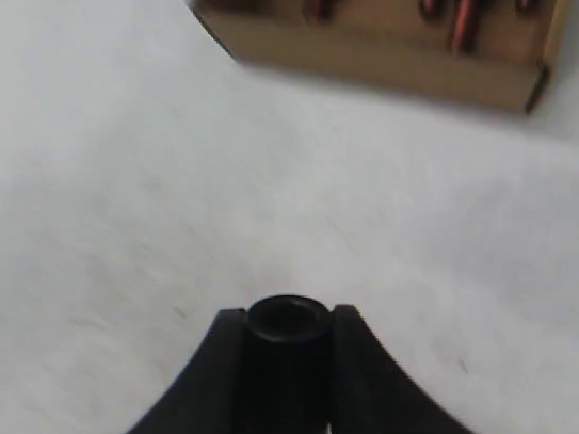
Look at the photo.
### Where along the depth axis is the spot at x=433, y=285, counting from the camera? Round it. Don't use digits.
Twenty-eight centimetres.

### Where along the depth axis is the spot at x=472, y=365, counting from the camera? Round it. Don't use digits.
Twenty-seven centimetres.

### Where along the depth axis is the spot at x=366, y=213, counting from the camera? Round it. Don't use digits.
Thirty centimetres.

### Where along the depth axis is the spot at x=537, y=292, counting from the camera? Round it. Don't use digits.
Twenty-six centimetres.

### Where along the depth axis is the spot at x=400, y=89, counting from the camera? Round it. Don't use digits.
Thirty-one centimetres.

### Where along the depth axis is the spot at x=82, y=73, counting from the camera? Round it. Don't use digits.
Thirty-seven centimetres.

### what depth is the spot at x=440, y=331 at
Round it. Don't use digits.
Twenty-seven centimetres.

